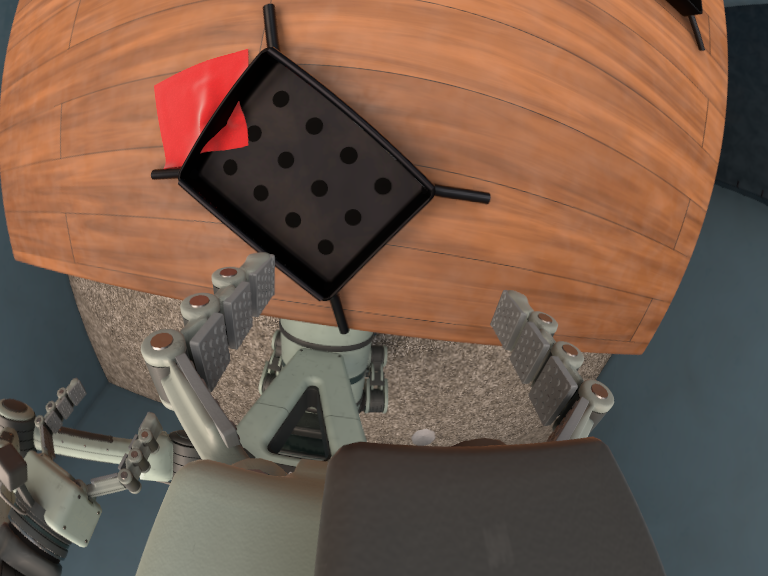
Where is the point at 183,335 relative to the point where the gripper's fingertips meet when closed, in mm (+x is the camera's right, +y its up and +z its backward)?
(-66, -13, 70)

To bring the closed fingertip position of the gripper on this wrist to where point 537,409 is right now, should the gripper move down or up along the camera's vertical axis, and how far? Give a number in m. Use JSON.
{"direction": "down", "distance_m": 0.047}

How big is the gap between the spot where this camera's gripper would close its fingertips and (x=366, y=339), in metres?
0.64

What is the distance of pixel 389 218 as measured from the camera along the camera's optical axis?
14.77 inches

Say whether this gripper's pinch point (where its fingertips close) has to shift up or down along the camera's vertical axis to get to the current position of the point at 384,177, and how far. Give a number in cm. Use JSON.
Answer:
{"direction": "up", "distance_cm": 13.6}

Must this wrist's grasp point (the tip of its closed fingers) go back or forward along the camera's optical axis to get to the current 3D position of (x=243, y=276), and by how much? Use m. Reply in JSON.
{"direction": "back", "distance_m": 0.035}

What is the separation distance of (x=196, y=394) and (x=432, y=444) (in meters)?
2.07

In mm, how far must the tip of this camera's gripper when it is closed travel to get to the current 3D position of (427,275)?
276

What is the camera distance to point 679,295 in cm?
102.9

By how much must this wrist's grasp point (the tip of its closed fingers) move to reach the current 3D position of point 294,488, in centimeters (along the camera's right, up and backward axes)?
(-1.6, -2.7, 11.4)

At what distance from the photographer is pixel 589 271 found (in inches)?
16.42

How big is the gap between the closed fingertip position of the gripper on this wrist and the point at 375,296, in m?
0.28

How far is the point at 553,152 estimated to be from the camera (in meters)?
0.33

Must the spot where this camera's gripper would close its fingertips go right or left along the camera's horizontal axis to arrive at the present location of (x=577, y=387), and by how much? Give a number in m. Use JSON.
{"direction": "right", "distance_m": 0.065}

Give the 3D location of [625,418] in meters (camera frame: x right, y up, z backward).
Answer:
(1.414, -0.764, -1.247)

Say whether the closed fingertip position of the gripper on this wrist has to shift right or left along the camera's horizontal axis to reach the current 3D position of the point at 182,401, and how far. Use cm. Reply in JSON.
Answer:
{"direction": "left", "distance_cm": 5.5}

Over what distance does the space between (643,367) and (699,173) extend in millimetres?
1405

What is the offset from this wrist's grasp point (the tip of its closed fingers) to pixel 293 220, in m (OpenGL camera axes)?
(-0.120, 0.089, -0.224)

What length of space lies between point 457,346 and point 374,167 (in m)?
1.21

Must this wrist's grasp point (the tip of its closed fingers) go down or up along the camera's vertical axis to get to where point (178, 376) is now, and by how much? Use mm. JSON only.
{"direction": "down", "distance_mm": 21}
